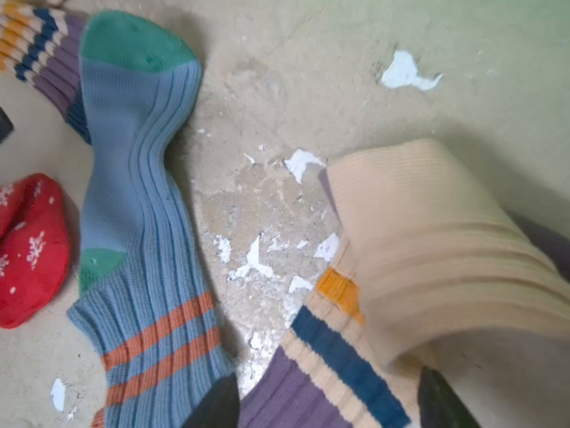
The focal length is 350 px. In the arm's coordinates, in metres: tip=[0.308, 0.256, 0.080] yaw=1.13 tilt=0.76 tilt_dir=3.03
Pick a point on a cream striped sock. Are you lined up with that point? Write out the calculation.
Cream striped sock: pixel (316, 425)
Where the gripper would land if it went straight down: (371, 355)
Error right in the image ≈ -0.026 m
Error up in the image ≈ -0.029 m
Image right, in the arm's axes = (cos(yaw), sin(yaw)) = (cos(1.13), sin(1.13)) = (0.427, 0.904)
Image up, in the arm's axes = (-sin(yaw), cos(yaw)) = (-0.904, 0.427)
Move = error right × image right + error up × image up = -0.026 × (0.427, 0.904) + (-0.029) × (-0.904, 0.427) = (0.015, -0.036) m
Target = tip + move = (0.308, 0.256) + (0.015, -0.036) = (0.323, 0.220) m
Length of the move = √(0.015² + (-0.036)²) = 0.039 m
Lined up (within 0.02 m)? 0.039 ≥ 0.02, so no
